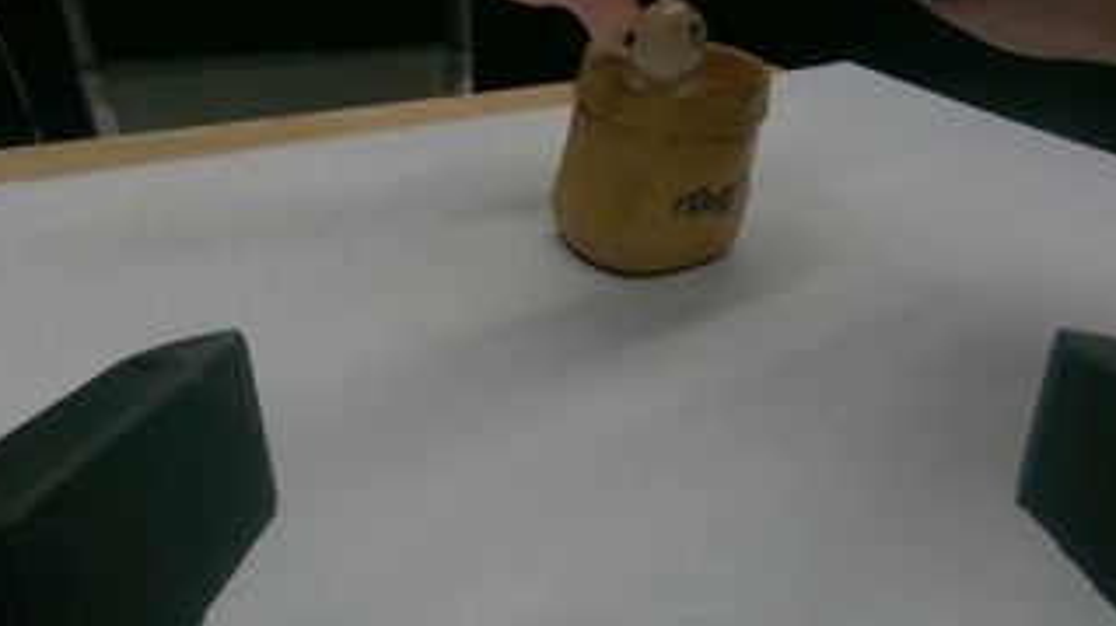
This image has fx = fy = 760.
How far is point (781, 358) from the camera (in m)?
0.280
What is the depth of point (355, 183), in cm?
36.2
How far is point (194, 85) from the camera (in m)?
1.505
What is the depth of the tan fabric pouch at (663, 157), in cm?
30.3
